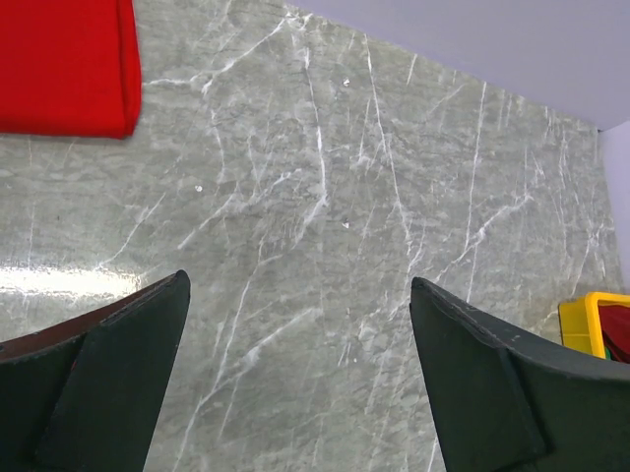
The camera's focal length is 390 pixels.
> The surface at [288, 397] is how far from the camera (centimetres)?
The depth is 39.8 centimetres.
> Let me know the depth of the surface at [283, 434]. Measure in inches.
That's 15.3 inches.
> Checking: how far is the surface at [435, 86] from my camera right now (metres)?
Around 0.592 metres.
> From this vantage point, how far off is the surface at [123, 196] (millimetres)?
Maybe 367 millimetres.
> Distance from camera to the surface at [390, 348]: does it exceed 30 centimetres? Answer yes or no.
Yes.
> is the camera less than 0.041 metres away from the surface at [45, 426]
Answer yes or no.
No.
